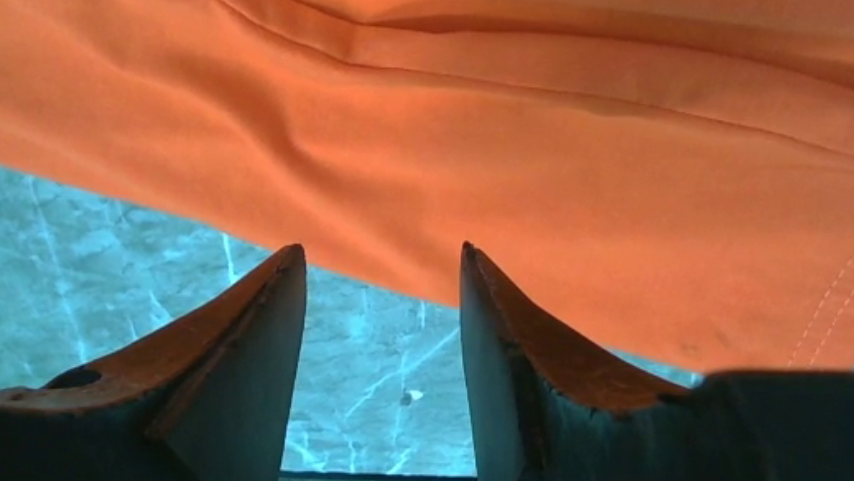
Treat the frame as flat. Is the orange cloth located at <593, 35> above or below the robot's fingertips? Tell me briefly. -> In the frame, the orange cloth located at <593, 35> is above the robot's fingertips.
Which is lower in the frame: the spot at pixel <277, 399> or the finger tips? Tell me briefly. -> In the frame, the spot at pixel <277, 399> appears lower than the finger tips.
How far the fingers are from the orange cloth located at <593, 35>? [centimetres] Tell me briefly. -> Right now, the orange cloth located at <593, 35> is 7.8 cm from the gripper tips.
